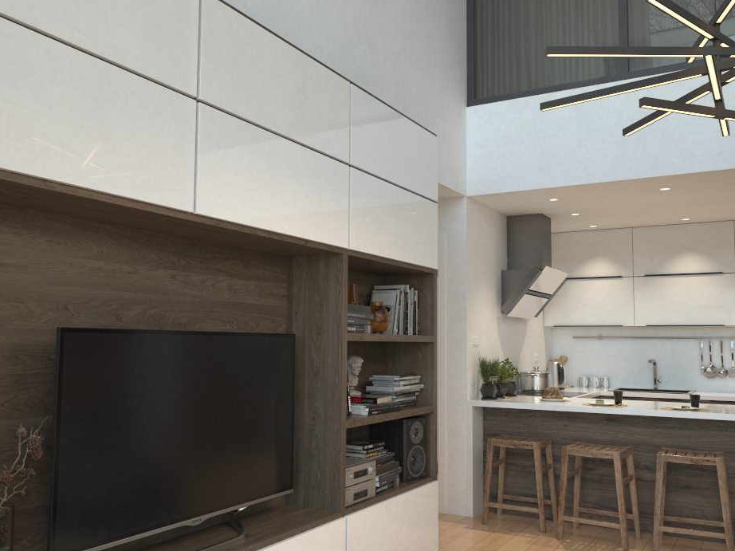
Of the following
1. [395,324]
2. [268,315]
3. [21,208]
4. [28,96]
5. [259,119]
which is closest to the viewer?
[28,96]

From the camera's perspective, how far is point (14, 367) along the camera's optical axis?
211 centimetres

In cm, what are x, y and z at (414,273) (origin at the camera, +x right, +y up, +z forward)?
(27, 1, 406)

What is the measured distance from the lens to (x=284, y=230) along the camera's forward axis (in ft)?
9.15

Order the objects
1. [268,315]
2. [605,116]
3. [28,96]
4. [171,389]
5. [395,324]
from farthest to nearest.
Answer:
[605,116] → [395,324] → [268,315] → [171,389] → [28,96]

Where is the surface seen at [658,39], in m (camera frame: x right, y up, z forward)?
(1.99, 1.62, 4.91)

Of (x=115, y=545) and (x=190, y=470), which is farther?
(x=190, y=470)

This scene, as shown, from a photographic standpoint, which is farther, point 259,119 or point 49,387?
point 259,119

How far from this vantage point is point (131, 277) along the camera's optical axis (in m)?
2.52

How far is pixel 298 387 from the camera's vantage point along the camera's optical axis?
3.26m

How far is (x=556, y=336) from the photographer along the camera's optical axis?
7.41 metres

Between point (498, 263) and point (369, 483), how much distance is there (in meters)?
3.11

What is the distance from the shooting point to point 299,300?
330cm

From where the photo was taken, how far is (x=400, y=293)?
3.90m

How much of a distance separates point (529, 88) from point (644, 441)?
8.75ft

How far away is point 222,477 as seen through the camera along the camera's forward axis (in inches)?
106

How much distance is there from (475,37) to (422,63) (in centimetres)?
96

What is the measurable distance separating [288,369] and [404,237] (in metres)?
1.02

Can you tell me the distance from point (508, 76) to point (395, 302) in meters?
2.46

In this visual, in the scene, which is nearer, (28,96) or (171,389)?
(28,96)

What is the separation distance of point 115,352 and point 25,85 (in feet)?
2.87

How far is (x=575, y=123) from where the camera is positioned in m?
5.09

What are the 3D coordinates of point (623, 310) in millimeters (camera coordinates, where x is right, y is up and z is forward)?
(2447, -336, 6799)
